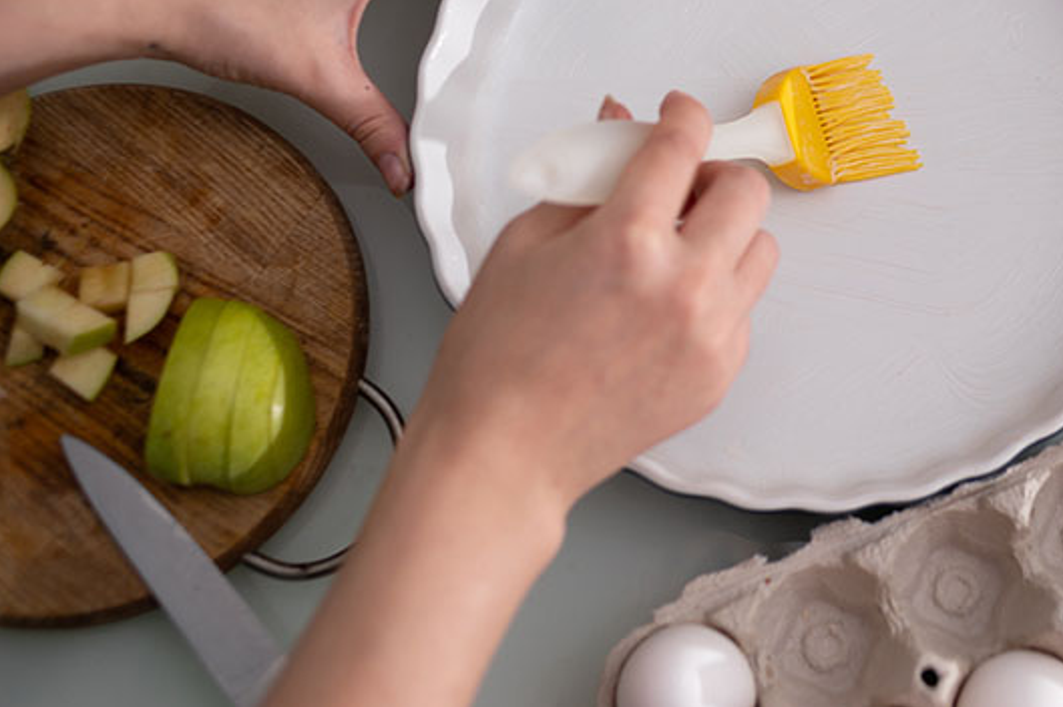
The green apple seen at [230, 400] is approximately 6.4 cm in width.
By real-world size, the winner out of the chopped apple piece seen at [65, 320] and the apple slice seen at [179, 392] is the apple slice.
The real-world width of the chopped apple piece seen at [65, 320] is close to 2.0 cm.
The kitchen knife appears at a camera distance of 60.0 cm.
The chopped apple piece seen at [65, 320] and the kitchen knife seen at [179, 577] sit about 10.4 cm from each other.
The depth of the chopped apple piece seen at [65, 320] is 63.4 cm.
